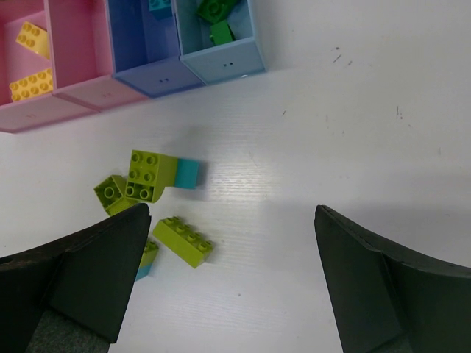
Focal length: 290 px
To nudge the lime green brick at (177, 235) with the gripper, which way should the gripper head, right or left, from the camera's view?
left
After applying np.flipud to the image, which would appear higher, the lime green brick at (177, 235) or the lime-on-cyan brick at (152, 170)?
the lime green brick
